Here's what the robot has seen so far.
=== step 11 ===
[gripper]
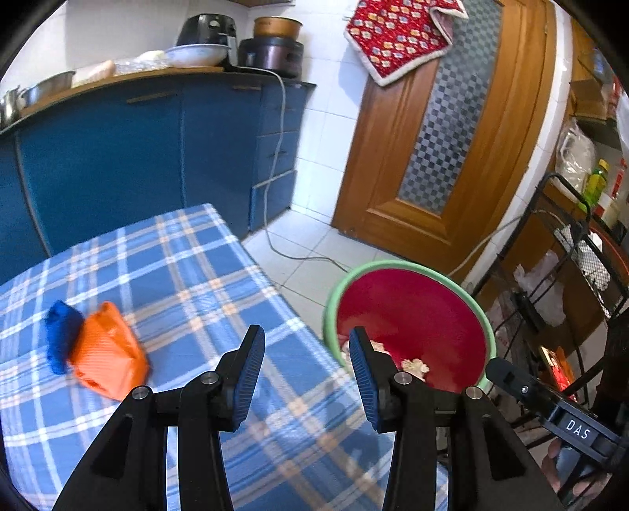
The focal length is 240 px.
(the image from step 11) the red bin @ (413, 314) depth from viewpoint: 41.8 centimeters.
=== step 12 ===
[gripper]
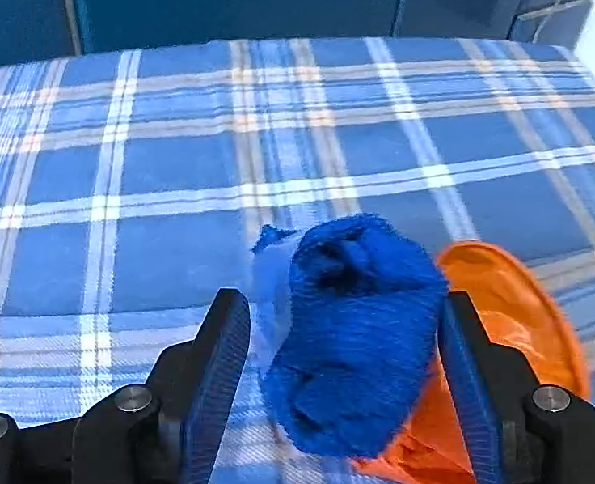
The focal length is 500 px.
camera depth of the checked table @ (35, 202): 20.5 centimeters.
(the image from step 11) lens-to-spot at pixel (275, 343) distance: 21.4 centimeters.
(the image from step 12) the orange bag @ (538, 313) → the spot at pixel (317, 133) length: 13.8 centimeters.
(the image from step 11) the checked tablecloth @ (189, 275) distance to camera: 25.5 centimeters.
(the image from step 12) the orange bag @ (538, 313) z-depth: 15.1 centimeters.
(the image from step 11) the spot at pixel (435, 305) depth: 37.8 centimeters.
